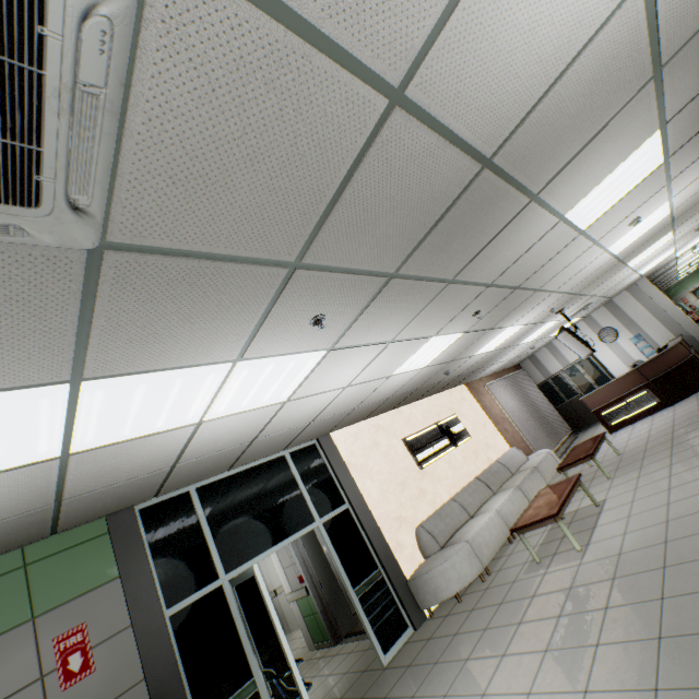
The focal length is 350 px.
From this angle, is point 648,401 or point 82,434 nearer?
point 82,434

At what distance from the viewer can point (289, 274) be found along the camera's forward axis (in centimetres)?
220

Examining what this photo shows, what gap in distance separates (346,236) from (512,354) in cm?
1024

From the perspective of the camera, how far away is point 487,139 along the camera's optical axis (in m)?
2.08

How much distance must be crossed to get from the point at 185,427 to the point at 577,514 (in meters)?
6.30

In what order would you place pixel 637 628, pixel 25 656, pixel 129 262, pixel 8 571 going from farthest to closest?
pixel 8 571
pixel 25 656
pixel 637 628
pixel 129 262

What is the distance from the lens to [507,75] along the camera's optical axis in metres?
1.76

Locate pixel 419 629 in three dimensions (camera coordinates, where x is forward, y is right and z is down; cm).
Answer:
(524, 106, 420)

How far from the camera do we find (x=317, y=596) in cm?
707

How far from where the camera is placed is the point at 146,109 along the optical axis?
1127 mm

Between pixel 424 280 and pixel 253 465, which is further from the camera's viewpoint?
pixel 253 465

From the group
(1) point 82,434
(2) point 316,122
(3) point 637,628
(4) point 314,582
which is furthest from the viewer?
(4) point 314,582

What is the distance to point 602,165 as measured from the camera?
10.3 ft

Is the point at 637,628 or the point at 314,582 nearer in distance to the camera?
the point at 637,628

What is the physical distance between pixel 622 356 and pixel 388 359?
38.6 ft

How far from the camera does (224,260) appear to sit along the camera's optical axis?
1.83 metres

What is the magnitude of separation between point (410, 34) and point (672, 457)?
7.46m

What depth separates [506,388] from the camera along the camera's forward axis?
12.1m

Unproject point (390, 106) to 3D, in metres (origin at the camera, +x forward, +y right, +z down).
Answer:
(1.58, 0.19, -1.10)

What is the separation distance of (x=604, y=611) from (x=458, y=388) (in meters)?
7.39

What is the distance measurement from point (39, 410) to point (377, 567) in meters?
5.32

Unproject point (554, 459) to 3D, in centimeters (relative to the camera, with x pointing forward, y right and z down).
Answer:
(916, 536, 288)

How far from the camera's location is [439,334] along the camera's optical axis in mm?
5027
